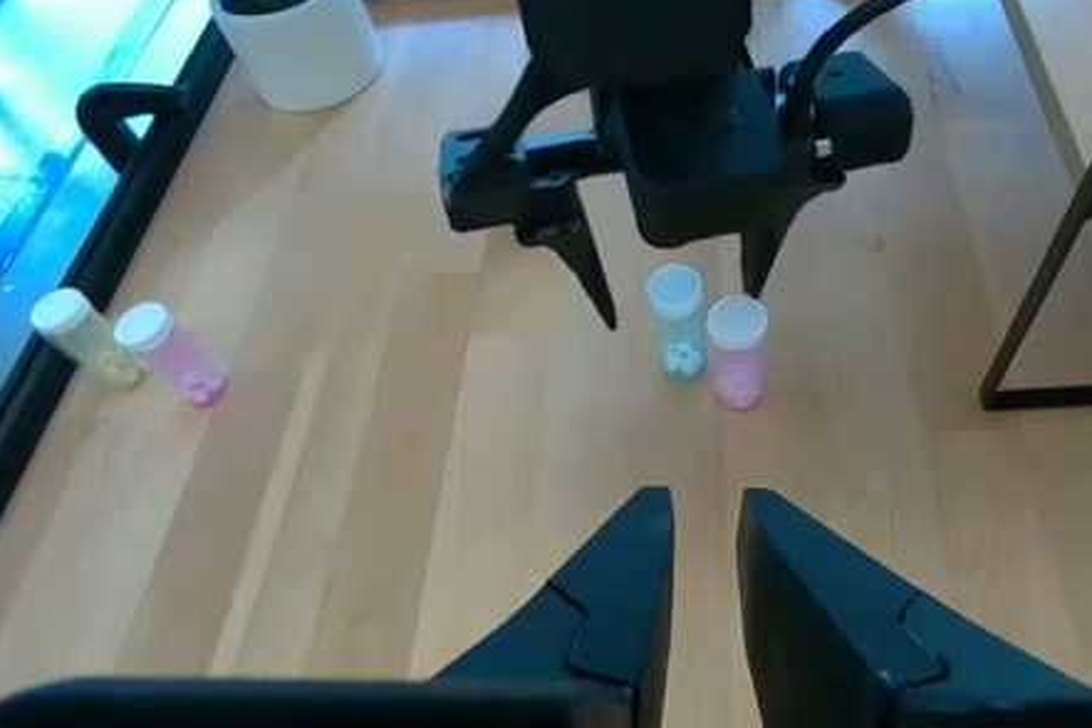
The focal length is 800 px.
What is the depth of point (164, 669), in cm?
36.3
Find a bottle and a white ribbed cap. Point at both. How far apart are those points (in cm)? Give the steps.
Bottle: pixel (65, 318), depth ≈ 41.4 cm
White ribbed cap: pixel (142, 330), depth ≈ 40.0 cm
Difference across the image ≈ 5.0 cm
Depth difference = 41.4 - 40.0 = 1.4 cm
Distance = √(difference across the image² + depth difference²) = √(5.0² + 1.4²) = 5.2 cm
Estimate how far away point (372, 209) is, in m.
0.523
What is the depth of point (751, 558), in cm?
9.4
